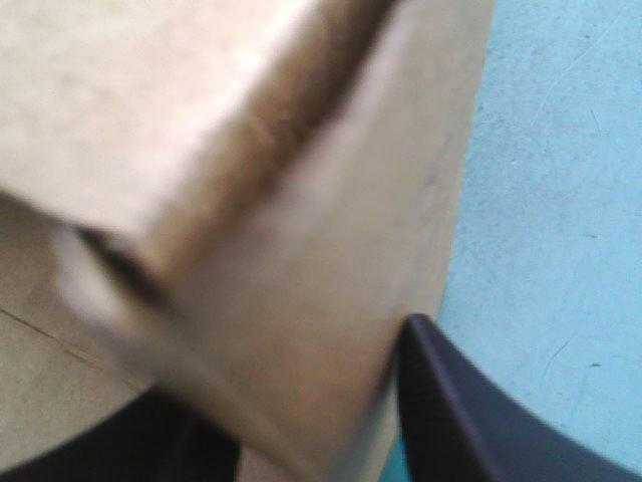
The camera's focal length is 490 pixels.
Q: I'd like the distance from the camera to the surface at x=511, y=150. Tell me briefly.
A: That's 249 mm.
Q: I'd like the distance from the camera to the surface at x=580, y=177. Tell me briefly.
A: That's 236 mm.
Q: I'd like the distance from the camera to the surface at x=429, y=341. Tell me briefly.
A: That's 103 mm.
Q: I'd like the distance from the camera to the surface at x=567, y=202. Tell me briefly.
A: That's 231 mm.
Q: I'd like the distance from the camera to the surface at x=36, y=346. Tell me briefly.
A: That's 236 mm.
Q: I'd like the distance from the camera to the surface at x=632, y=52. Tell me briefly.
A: That's 263 mm.
